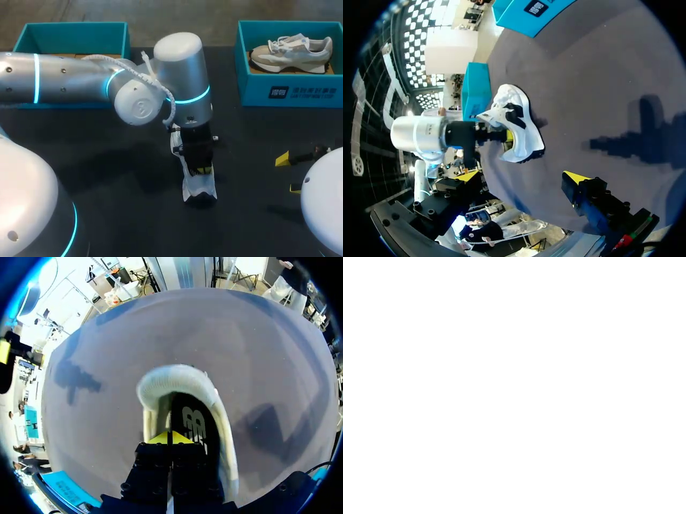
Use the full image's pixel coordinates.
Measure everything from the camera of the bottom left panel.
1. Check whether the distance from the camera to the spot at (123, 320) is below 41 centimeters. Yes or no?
Yes
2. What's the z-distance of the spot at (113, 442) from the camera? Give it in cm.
18.3 centimeters
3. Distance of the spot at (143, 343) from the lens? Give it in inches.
8.2 inches
